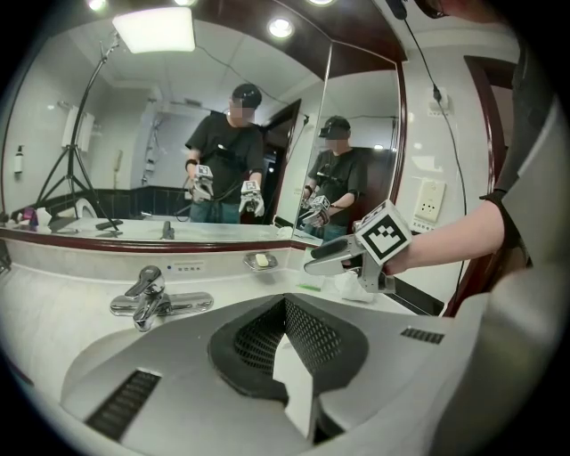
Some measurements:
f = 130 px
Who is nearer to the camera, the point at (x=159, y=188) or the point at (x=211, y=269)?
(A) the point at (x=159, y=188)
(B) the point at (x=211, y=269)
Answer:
(B)
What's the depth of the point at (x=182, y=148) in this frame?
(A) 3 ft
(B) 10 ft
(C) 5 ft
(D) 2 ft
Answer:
(C)
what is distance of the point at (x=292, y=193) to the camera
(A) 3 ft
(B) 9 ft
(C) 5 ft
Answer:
(A)
